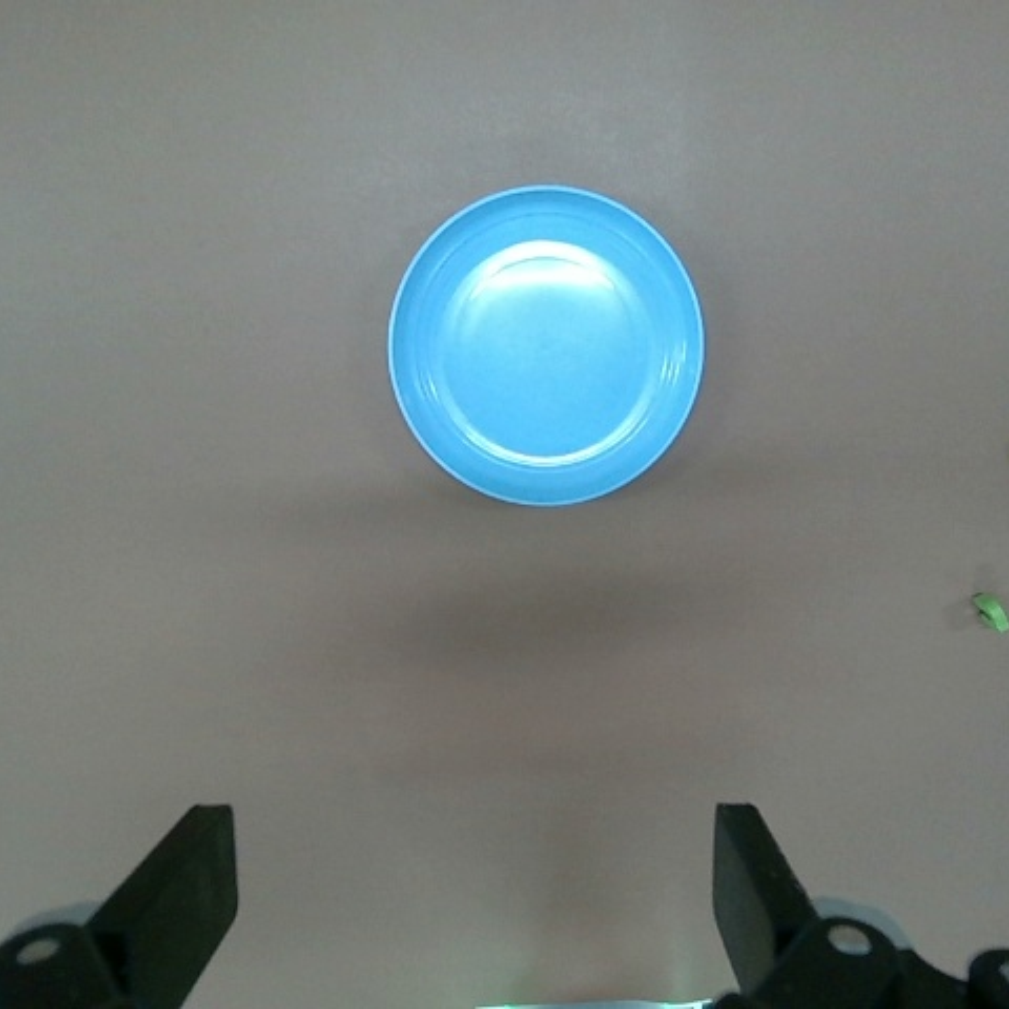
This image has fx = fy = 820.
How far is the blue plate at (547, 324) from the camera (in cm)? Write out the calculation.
Physical span: about 19.7 cm
Opposite edges: (546, 188), (546, 505)
Span in the image = 505 - 188 = 317 px
Depth = focal length * physical span / span in the image = 820 * 19.7 / 317 = 51.0 cm
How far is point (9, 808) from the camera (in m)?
0.619
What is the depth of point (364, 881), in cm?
63.2
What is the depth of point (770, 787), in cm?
60.9
